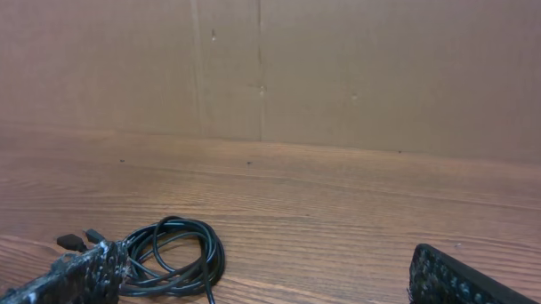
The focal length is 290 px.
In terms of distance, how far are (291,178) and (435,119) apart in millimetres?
311

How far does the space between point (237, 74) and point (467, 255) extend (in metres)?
0.50

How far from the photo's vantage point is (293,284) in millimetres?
305

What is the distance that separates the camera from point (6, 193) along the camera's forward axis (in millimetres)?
477

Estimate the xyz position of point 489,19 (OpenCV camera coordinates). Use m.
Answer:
(0.370, -0.224, 0.480)

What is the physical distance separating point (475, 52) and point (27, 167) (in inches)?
34.00

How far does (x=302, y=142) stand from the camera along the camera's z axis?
0.64 meters

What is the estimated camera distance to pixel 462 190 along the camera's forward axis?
18.19 inches

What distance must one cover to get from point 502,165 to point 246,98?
52.1 cm

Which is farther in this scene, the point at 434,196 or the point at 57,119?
the point at 57,119

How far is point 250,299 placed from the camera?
0.954 ft

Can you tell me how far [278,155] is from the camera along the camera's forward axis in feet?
1.94

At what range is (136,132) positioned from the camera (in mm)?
722

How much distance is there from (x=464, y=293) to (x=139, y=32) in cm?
71.1

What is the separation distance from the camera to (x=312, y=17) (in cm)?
54.0

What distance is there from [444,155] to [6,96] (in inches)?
43.14

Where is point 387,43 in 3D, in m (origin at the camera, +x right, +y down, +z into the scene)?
(0.216, -0.201, 0.528)

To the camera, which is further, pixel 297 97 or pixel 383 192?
pixel 297 97

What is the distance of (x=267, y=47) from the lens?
0.58m

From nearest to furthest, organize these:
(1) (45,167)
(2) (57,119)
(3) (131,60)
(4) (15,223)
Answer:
(4) (15,223), (1) (45,167), (3) (131,60), (2) (57,119)

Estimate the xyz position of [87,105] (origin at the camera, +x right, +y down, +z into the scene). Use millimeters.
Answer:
(-464, -119, 728)

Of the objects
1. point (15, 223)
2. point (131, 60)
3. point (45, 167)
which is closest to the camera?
point (15, 223)

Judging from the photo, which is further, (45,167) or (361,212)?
(45,167)
